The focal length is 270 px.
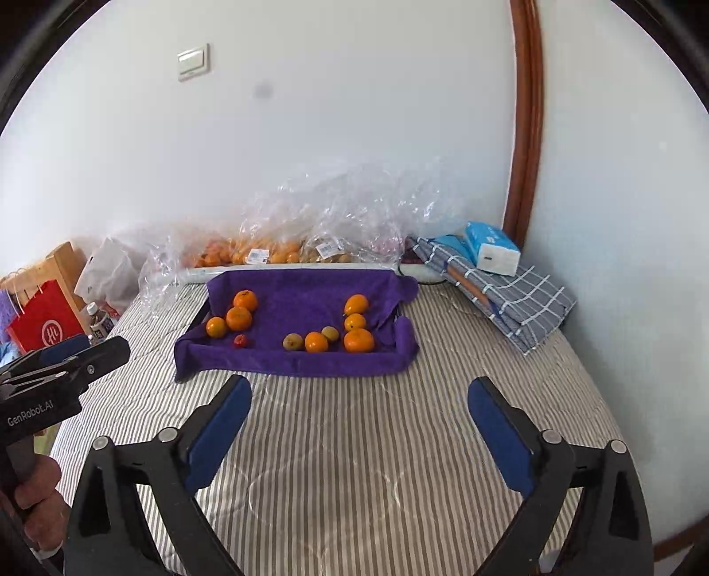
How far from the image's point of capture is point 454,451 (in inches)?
10.12

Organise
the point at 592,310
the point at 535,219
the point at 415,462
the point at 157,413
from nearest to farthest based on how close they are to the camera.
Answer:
the point at 415,462 < the point at 157,413 < the point at 592,310 < the point at 535,219

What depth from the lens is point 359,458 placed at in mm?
257

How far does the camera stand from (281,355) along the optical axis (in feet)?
1.086

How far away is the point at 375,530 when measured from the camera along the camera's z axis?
19.2 cm

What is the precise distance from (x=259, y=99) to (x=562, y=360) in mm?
783

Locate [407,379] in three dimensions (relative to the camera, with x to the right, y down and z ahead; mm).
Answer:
(62, 102, 342)

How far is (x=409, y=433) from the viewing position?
280 millimetres

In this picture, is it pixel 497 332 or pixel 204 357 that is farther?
pixel 497 332

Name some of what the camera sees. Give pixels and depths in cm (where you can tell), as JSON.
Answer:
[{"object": "striped bedcover", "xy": [355, 443], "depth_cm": 27.0}, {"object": "purple towel", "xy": [301, 366], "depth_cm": 33.7}, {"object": "tissue pack", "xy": [491, 248], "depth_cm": 46.7}, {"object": "small red fruit", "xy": [239, 340], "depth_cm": 37.4}, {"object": "folded checked cloth", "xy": [509, 293]}]

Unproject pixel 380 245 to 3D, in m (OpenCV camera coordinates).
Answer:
(0.041, -0.107, 0.519)

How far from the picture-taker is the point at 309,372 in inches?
13.46

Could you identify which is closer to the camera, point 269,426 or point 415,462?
point 415,462

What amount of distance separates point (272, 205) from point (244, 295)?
0.255 meters

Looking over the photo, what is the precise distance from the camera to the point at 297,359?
13.10 inches

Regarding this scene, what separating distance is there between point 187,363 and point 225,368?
60 millimetres

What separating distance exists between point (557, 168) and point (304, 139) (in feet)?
1.901

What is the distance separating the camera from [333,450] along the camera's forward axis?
264 millimetres
